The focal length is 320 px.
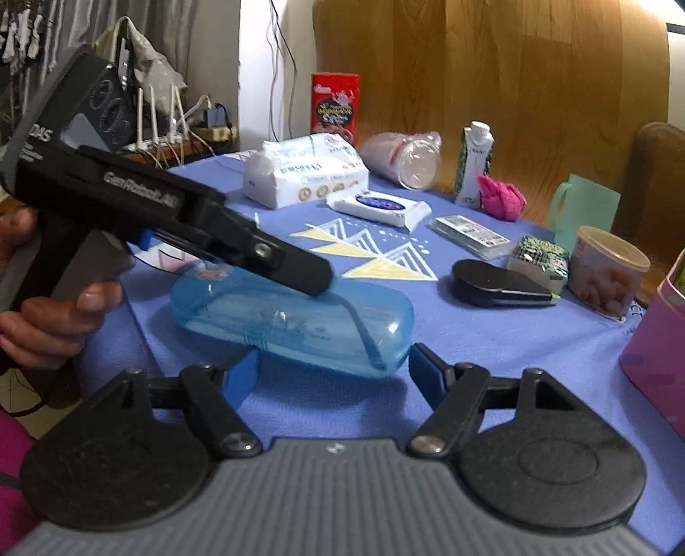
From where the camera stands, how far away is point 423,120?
549mm

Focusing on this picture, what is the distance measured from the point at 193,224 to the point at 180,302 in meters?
0.06

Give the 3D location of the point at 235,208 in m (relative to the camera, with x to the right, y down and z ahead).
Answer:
(-0.114, -0.077, 0.359)

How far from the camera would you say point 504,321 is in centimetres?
19.5

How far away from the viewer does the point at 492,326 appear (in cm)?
19.2

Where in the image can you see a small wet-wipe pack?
(379, 207)

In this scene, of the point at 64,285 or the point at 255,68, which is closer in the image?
the point at 64,285

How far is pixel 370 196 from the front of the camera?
376 millimetres

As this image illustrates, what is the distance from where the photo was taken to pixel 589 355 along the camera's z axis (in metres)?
0.16

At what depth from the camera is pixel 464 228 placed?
31.4 cm

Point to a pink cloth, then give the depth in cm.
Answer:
(501, 196), 38.9 cm

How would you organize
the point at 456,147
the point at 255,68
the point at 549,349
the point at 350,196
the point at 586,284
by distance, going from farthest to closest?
the point at 255,68
the point at 456,147
the point at 350,196
the point at 586,284
the point at 549,349

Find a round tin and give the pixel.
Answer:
(608, 269)

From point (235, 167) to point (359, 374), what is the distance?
51.3 centimetres

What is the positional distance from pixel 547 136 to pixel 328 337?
0.49 m

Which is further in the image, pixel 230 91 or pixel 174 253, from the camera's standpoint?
pixel 230 91

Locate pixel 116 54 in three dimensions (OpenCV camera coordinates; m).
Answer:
(-0.549, -0.558, 0.524)

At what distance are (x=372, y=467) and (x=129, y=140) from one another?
899 mm

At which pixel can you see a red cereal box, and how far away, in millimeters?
[334,104], 522 millimeters

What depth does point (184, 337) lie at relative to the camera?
0.571 feet

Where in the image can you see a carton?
(473, 164)

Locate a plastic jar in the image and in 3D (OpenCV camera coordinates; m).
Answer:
[402,158], at (0.106, -0.174, 0.452)

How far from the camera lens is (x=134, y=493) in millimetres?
37
